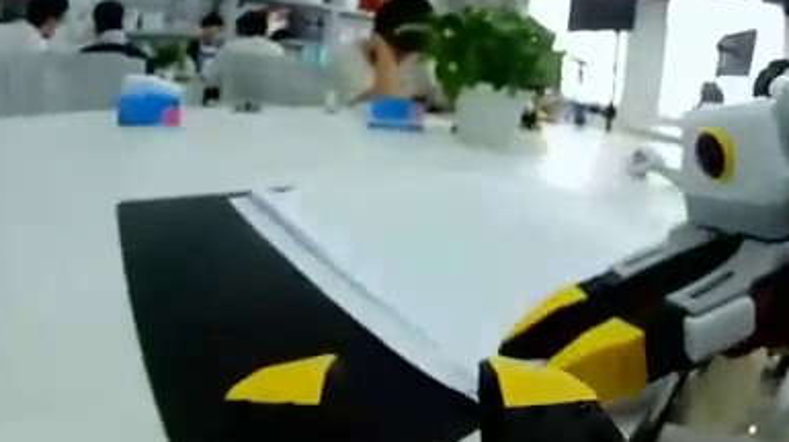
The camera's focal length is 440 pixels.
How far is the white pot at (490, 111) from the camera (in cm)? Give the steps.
Physical size ≈ 14.3 cm
Opposite edges: (455, 109), (519, 123)
Size in the image = √((519 - 455)² + (123 - 109)²) = 66 px
Depth = focal length × physical size / size in the image = 440 × 14.3 / 66 = 95.3 cm
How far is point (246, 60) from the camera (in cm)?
250.9
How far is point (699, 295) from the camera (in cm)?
14.1
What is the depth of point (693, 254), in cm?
17.9
